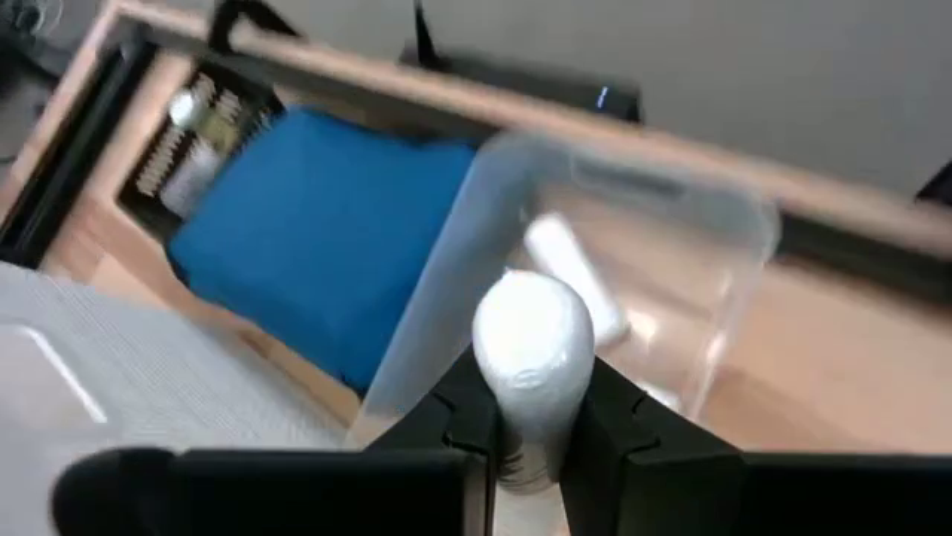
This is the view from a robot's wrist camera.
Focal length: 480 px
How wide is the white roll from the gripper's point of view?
Looks like 1.6 centimeters.
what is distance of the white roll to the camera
7.2 centimeters from the camera.
